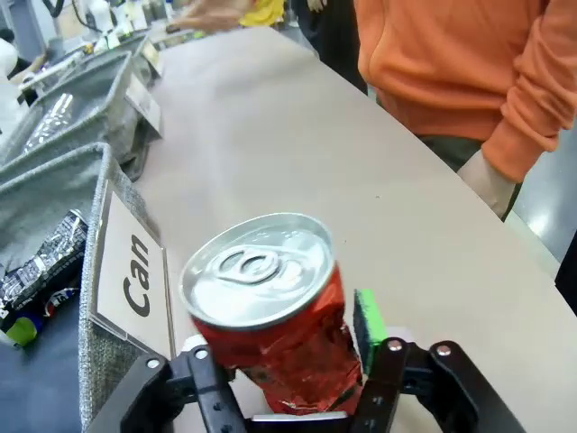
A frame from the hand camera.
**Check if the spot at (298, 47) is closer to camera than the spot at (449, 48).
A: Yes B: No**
B: No

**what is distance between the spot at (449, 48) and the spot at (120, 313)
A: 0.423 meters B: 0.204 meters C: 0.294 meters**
A: 0.423 meters

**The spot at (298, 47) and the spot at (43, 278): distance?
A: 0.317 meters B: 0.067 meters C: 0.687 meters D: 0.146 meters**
C: 0.687 meters

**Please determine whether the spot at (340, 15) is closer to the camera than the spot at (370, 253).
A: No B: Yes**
A: No

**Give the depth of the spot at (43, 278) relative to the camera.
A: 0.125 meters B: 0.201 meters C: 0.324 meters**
B: 0.201 meters

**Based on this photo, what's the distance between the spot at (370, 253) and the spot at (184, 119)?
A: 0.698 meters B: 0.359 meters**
B: 0.359 meters

